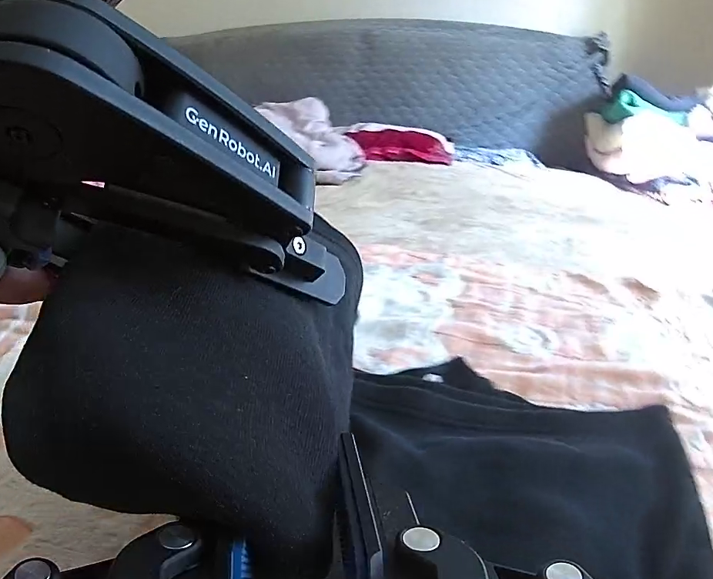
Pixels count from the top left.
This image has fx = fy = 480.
From where the picture was taken, the grey headboard at column 418, row 79 is about 186.5 centimeters away.
In the comparison between point column 688, row 423 and the garment at column 179, row 410, the closer to the camera is the garment at column 179, row 410.
Relative to the camera, point column 393, row 208 sits at a depth of 92.8 centimeters.
The distance from the camera to point column 451, row 475 is 24.0 centimeters.
The distance between the lens and point column 582, row 213 is 96.6 centimeters.
The image puts point column 656, row 515 at a depth of 19.7 centimeters.
Comparing how far point column 399, row 520 and point column 340, row 185 are from the camera, the farther is point column 340, row 185.
